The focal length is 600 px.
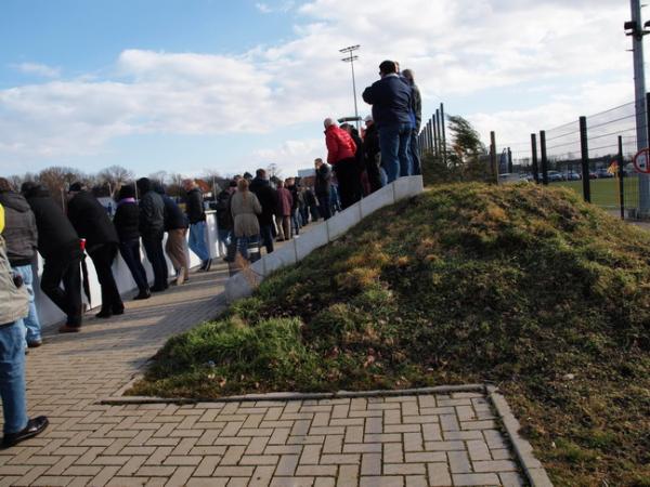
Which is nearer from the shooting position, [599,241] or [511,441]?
[511,441]

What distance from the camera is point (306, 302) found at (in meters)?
6.18

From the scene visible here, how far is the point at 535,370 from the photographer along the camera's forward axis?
14.4ft

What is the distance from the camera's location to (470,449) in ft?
11.3

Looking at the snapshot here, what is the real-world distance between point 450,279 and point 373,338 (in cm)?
111

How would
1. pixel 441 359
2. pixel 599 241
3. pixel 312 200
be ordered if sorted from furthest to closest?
pixel 312 200, pixel 599 241, pixel 441 359

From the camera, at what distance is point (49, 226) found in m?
7.04

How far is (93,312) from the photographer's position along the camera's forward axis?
8961 millimetres

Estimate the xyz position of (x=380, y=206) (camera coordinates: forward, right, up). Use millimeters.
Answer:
(8227, 769, 515)

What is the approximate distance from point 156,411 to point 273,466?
1.42 m

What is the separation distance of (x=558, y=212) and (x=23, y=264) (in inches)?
235

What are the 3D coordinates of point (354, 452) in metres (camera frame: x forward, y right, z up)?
(3.51, 0.18, -1.23)

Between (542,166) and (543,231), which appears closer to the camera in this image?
(543,231)

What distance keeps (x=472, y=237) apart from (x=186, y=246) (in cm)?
792

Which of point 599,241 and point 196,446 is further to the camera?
point 599,241

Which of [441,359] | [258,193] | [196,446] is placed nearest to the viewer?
[196,446]

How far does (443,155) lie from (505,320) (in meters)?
7.84

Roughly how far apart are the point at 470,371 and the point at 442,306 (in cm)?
97

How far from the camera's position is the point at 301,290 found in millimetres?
6449

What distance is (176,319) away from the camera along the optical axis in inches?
297

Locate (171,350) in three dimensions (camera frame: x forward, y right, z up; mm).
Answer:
(5594, -1437, -1000)

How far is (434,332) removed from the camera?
5.06m

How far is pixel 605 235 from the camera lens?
20.5ft
